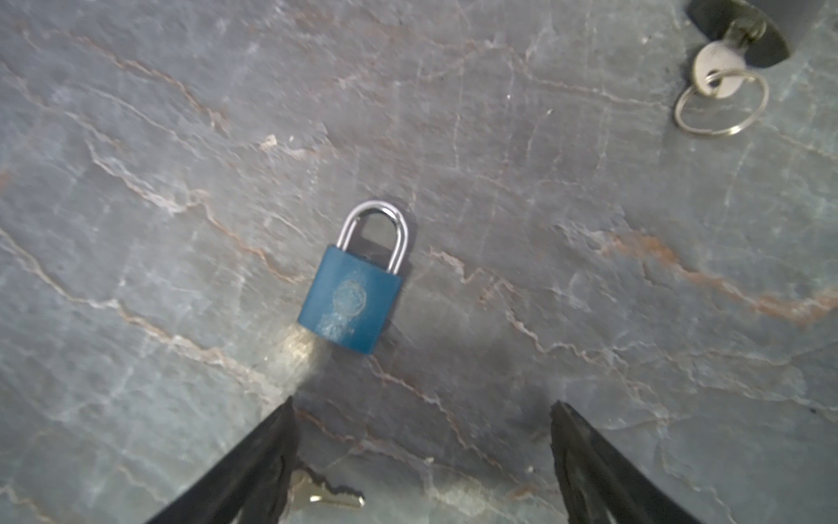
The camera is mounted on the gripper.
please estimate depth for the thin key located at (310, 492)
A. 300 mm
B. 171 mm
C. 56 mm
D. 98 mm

D.

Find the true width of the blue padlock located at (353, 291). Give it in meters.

0.025 m.

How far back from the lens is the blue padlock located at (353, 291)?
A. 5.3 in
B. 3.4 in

B.

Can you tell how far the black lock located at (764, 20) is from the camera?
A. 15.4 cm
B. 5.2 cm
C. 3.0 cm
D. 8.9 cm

D.

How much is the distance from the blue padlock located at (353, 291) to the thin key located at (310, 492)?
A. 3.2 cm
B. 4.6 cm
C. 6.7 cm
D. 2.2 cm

C.

